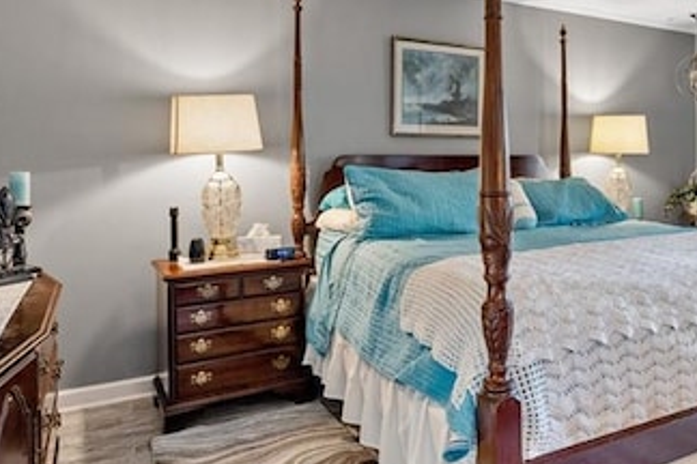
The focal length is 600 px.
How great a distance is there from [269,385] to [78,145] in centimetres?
162

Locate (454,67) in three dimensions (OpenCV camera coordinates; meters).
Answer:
(0.78, -1.19, 4.17)

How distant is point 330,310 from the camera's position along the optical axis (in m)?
3.12

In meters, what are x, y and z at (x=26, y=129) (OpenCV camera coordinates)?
(-1.57, -0.54, 3.39)

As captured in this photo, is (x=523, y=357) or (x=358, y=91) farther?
(x=358, y=91)

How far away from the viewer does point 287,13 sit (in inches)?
147

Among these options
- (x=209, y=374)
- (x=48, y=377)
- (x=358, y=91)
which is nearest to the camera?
(x=48, y=377)

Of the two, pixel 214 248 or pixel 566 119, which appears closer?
pixel 214 248

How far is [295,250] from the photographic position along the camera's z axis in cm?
344

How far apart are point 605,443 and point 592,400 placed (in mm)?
143

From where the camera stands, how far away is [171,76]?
11.7 feet

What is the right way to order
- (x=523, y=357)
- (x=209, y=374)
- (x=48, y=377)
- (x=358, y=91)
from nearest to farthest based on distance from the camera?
(x=523, y=357)
(x=48, y=377)
(x=209, y=374)
(x=358, y=91)

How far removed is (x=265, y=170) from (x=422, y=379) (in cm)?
202

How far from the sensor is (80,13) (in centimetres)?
339

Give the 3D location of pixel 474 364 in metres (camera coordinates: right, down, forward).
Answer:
(0.39, 0.40, 1.84)

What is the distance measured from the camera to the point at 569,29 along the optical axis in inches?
181

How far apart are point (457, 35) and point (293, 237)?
1.86m

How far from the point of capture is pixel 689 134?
17.1 feet

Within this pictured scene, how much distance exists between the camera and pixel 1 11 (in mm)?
3272

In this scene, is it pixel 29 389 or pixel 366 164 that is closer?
pixel 29 389

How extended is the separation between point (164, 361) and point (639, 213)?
11.4ft

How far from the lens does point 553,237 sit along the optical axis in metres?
3.10

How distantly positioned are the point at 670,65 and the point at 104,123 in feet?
15.2
